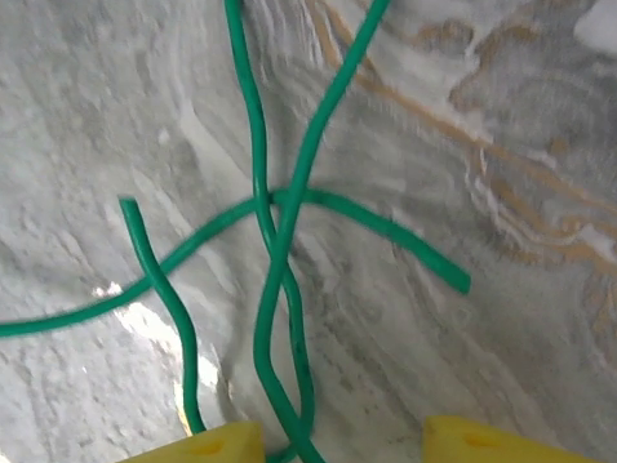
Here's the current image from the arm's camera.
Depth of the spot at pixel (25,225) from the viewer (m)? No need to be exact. 0.11 meters or so.
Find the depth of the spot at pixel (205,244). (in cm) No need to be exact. Looks like 10 centimeters.
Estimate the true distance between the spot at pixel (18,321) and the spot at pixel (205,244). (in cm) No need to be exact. roughly 5 centimeters
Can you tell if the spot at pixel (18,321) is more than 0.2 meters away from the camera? No
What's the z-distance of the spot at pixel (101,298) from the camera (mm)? Its depth is about 107 millimeters.
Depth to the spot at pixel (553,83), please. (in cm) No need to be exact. The spot at pixel (553,83) sits about 9 centimeters away.
